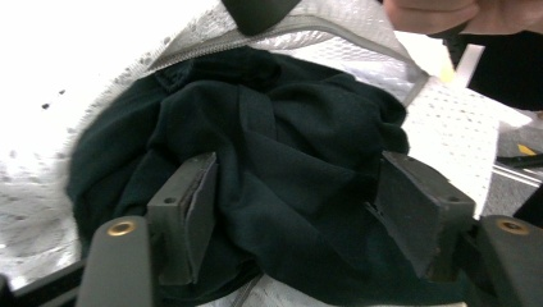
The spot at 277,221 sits 0.082 meters from the camera.
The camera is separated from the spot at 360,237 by 0.093 meters.
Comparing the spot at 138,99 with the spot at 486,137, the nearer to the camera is the spot at 138,99.
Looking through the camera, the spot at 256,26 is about 0.083 meters away.
